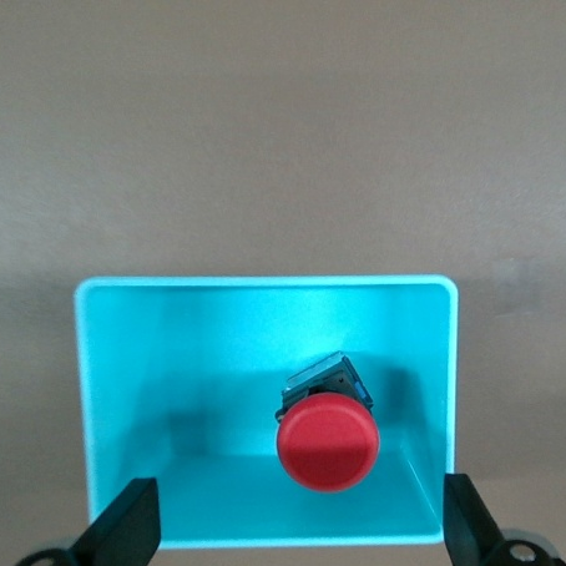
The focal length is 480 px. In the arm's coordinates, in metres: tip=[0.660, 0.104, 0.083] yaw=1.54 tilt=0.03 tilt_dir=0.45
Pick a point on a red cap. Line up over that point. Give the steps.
Red cap: pixel (328, 445)
Where the gripper would land: (305, 469)
Error right in the image ≈ 0.009 m
Error up in the image ≈ 0.009 m
Image right, in the arm's axes = (cos(yaw), sin(yaw)) = (cos(1.54), sin(1.54)) = (0.031, 1.000)
Image up, in the arm's axes = (-sin(yaw), cos(yaw)) = (-1.000, 0.031)
Move = error right · image right + error up · image up = 0.009 · (0.031, 1.000) + 0.009 · (-1.000, 0.031) = (-0.009, 0.009) m
Goal = tip + move = (0.660, 0.104) + (-0.009, 0.009) = (0.651, 0.113) m
Length of the move = √((-0.009)² + 0.009²) = 0.013 m
Lined up to begin with (within 0.02 m)? 0.013 < 0.02, so yes
